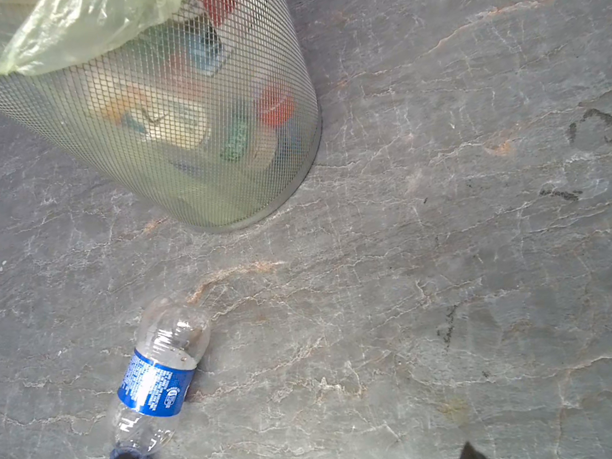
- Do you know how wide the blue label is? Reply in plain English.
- I'd put it at 54 mm.
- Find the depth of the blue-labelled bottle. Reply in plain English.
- Approximately 343 mm.
